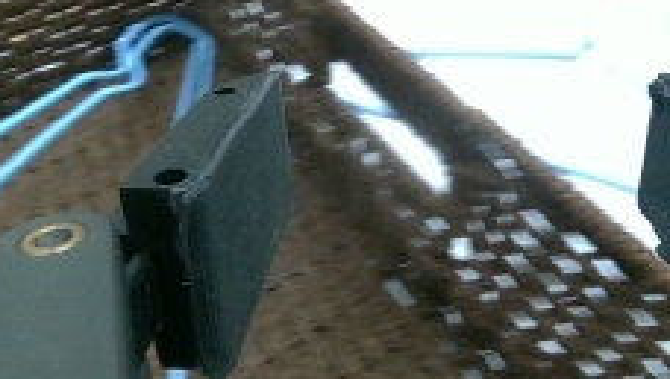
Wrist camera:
> Which is farther out, pixel [139, 27] or pixel [283, 66]?
Pixel [139, 27]
> What distance is pixel [506, 295] from the camera at? In inches, please. No need to be exact.
9in
> What is the distance between the camera and pixel [277, 330]? In inches, please. No need to be exact.
11in
> Could you estimate how far pixel [503, 19] is from the camera? In inches, please. No need to be exact.
16in
> How far off is pixel [289, 283] from whoever took this picture? In inches, please. No need to be exact.
11in
> How far is pixel [598, 280] from where the picture was taken? In inches, please. No need to be exact.
7in
> Estimate the true distance between pixel [139, 27] and pixel [598, 280]. In inches, please. No need to be exact.
11in
> I need the actual distance from pixel [289, 283] to pixel [277, 330], not the on-screen one. In inches, please. No need to be exact.
1in
